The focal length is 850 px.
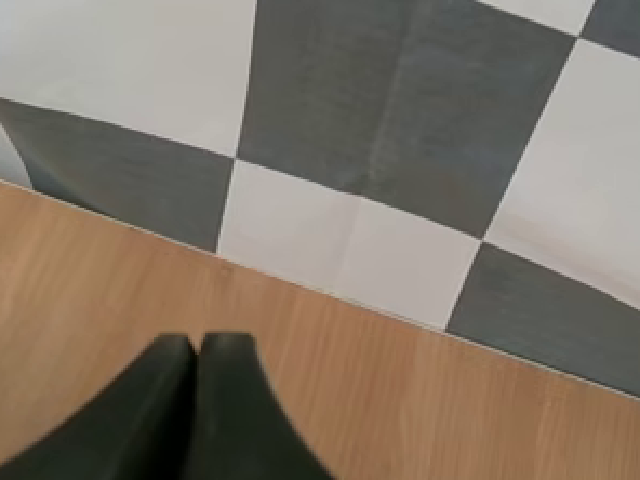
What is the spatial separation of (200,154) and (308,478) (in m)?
0.440

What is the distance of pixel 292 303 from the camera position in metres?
0.541

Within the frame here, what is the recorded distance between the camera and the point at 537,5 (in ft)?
1.198

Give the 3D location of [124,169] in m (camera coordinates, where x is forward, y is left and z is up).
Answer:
(0.531, 0.124, 0.045)

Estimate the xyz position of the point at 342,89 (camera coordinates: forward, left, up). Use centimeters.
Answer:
(44.2, -1.2, 8.0)

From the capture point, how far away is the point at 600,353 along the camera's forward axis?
522 mm

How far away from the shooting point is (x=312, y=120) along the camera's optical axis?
0.464m

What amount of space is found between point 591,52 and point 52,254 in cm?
34.7

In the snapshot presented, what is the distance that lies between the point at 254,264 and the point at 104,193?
108mm

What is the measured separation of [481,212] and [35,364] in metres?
0.272

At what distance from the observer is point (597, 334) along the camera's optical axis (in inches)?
20.05

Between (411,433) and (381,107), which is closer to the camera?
(381,107)

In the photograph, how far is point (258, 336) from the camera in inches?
20.75

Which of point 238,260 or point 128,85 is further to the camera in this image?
point 238,260

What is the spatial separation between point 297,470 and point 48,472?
0.89 inches

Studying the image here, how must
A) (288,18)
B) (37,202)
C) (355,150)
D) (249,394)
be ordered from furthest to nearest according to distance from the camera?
(37,202)
(355,150)
(288,18)
(249,394)

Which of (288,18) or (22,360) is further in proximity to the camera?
(22,360)

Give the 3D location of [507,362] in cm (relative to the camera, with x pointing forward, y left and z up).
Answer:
(54.0, -11.6, -7.5)

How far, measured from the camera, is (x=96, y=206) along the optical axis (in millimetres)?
556

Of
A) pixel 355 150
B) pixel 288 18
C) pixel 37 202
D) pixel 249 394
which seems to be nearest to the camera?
pixel 249 394

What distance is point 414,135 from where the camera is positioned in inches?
17.64

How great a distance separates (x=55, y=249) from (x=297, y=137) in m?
0.180

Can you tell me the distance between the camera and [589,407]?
20.88 inches
